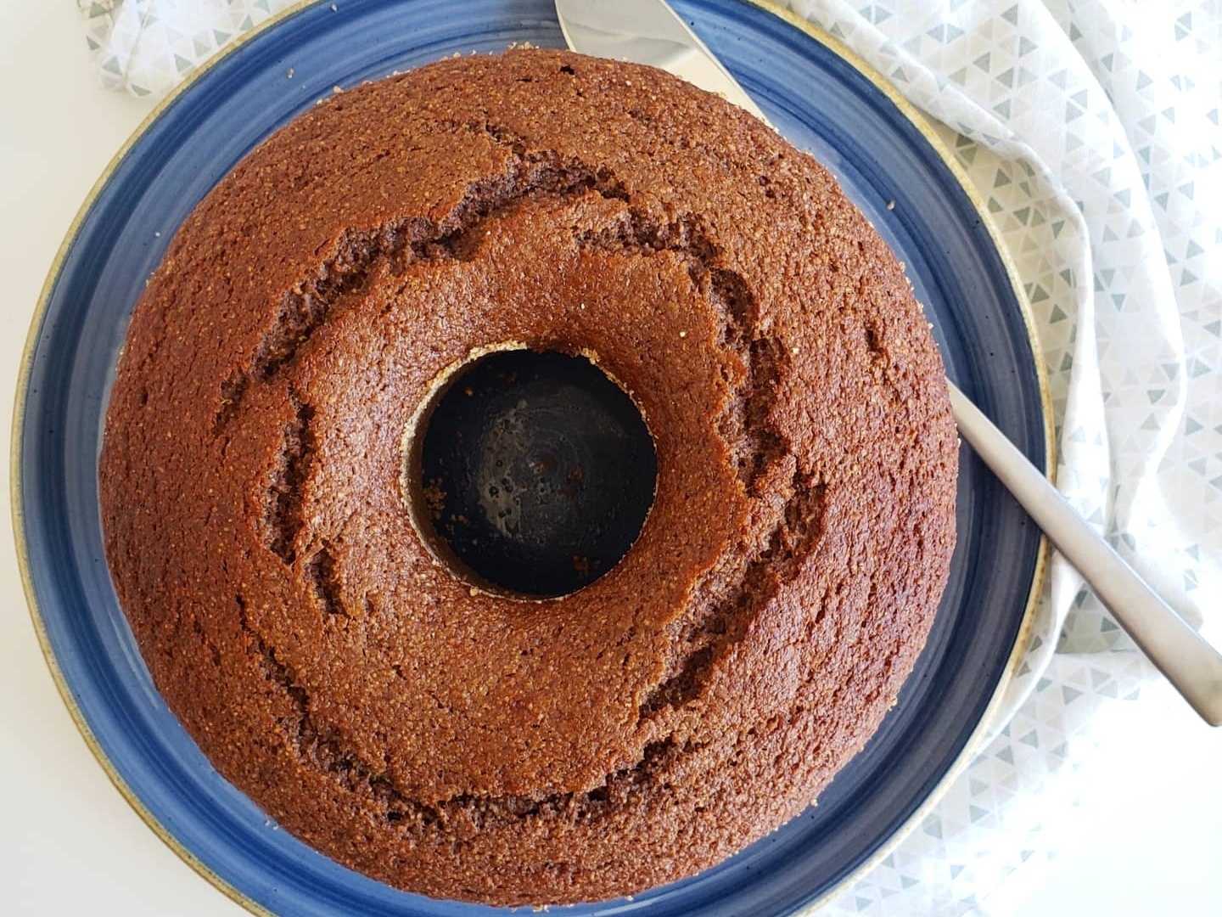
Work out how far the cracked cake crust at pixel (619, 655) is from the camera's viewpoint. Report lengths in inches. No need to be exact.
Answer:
13 in
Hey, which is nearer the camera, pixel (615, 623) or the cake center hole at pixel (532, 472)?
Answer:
pixel (615, 623)
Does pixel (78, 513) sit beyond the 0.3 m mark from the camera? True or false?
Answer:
true
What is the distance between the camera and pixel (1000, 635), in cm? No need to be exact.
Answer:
42 cm
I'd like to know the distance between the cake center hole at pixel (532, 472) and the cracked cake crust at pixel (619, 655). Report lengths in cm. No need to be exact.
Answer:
9 cm
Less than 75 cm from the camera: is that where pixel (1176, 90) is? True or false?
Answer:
true
